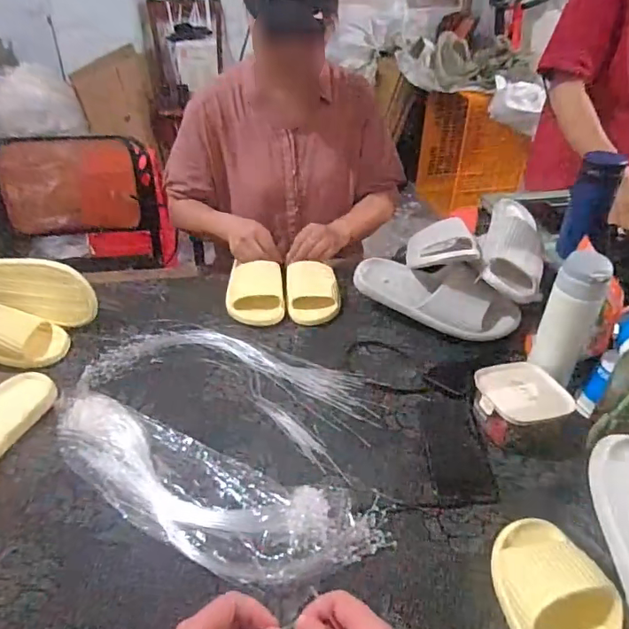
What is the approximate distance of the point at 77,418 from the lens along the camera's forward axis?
0.678 metres

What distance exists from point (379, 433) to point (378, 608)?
23.0 cm

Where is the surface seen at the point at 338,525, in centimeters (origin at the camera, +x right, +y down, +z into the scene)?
(2.7, 23.8, 57.6)

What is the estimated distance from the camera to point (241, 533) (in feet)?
1.858

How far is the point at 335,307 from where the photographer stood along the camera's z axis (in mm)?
916

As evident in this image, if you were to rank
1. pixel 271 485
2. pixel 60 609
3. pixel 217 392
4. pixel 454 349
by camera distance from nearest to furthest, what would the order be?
pixel 60 609 < pixel 271 485 < pixel 217 392 < pixel 454 349

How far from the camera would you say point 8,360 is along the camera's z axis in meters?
0.756

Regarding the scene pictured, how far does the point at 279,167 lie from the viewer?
42.08 inches

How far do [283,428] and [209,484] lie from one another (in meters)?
0.131

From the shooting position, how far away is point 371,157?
112.8 centimetres

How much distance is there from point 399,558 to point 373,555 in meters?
0.029

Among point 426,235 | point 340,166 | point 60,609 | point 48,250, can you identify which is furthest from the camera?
point 48,250

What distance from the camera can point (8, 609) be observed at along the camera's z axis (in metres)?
0.512

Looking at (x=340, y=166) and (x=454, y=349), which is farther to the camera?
(x=340, y=166)

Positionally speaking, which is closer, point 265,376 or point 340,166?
point 265,376

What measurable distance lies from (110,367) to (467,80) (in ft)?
7.865

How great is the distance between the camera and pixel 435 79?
2558 millimetres

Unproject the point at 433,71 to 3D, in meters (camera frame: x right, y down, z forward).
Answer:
(0.591, -1.206, 2.540)

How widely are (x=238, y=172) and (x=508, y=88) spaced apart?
196.2cm

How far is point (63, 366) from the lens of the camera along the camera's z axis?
0.809m

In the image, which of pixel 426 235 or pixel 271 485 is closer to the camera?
pixel 271 485

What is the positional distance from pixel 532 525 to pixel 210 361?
496 mm

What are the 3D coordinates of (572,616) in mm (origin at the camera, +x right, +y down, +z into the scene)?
(244, 285, 484)
